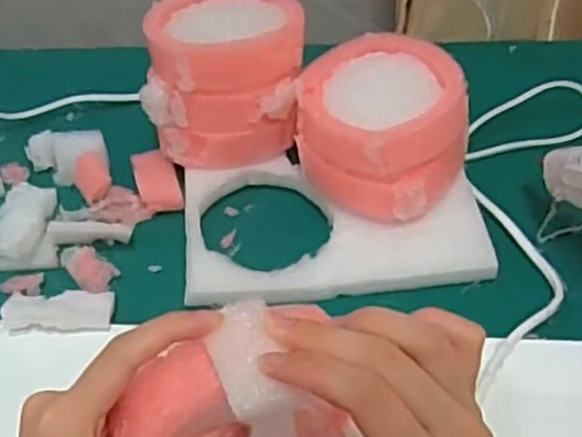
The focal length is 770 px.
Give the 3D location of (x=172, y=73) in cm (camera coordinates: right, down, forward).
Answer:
(-7.2, -8.8, 46.5)

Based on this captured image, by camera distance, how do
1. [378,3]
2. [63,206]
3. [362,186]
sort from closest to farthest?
1. [362,186]
2. [63,206]
3. [378,3]

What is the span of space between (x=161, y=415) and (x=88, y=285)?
19.6cm

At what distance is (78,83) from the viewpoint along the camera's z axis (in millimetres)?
674

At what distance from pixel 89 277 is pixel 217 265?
80 millimetres

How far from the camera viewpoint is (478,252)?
45.4cm

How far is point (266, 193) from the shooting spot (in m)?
0.506

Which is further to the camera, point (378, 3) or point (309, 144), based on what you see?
point (378, 3)

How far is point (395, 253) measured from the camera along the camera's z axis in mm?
458

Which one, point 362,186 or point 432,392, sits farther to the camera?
point 362,186

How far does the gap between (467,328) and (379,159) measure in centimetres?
15.8

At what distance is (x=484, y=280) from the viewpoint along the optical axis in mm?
451

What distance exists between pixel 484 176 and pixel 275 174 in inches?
5.54

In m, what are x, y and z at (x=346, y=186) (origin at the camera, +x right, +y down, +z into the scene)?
(0.032, -0.019, 0.457)

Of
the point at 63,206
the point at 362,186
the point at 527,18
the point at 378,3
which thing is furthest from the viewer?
the point at 378,3

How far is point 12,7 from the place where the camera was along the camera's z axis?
0.758 m

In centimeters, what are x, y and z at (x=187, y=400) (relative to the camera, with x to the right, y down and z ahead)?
(-3.8, 6.6, 27.9)

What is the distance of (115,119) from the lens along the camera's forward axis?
58.7 centimetres

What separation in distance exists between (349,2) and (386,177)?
34.0cm

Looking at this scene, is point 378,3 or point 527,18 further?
point 378,3

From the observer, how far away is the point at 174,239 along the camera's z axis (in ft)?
1.586

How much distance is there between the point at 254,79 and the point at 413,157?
0.351ft

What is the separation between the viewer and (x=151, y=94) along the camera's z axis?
47.8 centimetres
